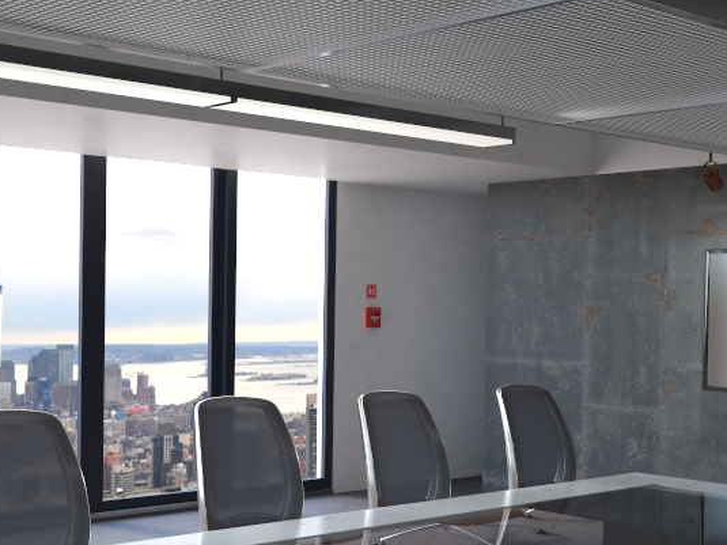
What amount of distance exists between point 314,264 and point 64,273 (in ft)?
7.54

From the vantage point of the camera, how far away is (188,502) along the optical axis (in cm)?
885

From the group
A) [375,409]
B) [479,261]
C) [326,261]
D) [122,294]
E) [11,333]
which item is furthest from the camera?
[479,261]

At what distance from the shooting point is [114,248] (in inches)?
334

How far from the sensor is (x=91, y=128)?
684 cm

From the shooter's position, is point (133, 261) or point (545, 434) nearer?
point (545, 434)

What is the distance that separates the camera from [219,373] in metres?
9.12

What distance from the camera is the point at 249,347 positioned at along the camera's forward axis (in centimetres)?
928

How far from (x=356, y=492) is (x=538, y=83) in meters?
6.24

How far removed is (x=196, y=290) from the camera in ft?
29.5

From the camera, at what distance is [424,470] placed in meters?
5.34

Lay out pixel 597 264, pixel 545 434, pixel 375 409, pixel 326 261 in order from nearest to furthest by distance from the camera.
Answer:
pixel 375 409, pixel 545 434, pixel 597 264, pixel 326 261

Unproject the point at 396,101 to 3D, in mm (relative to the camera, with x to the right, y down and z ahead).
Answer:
(198, -1074, 7696)

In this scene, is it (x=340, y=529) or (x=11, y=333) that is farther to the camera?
(x=11, y=333)

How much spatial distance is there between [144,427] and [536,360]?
10.1 ft

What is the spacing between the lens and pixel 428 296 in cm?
1069

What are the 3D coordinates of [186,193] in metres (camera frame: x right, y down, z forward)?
(-1.32, -0.59, 8.94)

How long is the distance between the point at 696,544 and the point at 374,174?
5.40 m

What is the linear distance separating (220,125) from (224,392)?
2.93 meters

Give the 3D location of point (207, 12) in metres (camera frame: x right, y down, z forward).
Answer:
(-0.41, -0.68, 3.18)

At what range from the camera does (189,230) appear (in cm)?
896

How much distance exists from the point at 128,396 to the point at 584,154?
378 cm
